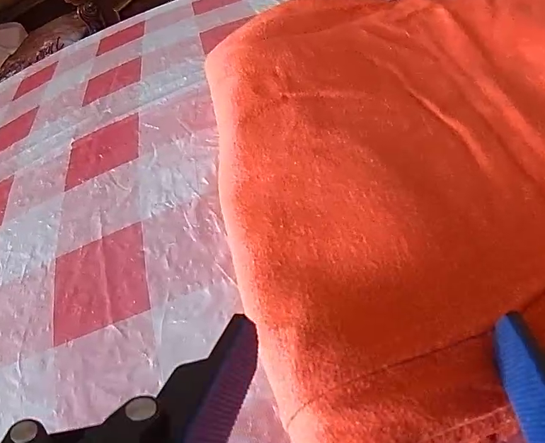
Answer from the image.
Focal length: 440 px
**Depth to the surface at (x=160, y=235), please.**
22.2 cm

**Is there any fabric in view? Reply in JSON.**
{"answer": "yes"}

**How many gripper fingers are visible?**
Two gripper fingers are visible.

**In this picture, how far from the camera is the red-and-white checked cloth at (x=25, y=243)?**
25.2 cm

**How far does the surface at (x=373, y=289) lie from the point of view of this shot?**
14.0 cm

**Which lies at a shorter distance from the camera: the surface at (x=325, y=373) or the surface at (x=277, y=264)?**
the surface at (x=325, y=373)

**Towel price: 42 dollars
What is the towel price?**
42 dollars

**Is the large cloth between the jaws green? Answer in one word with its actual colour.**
Orange

